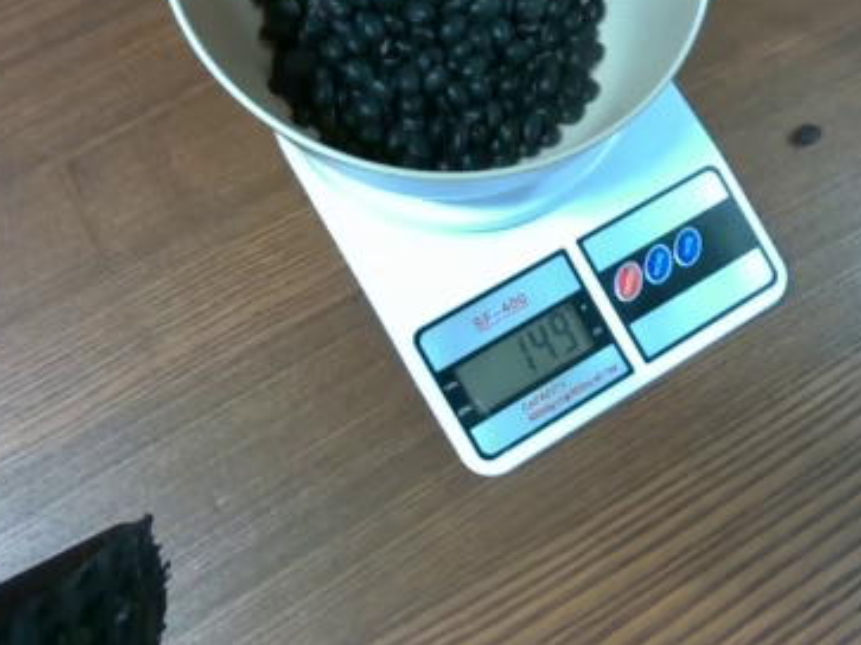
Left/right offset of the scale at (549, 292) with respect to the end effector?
right: 0.4 cm
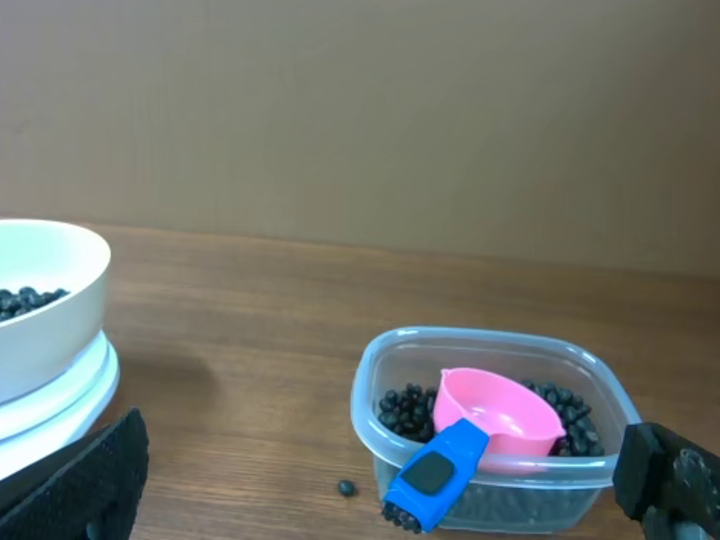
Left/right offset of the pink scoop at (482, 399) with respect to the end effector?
right: 5.9 cm
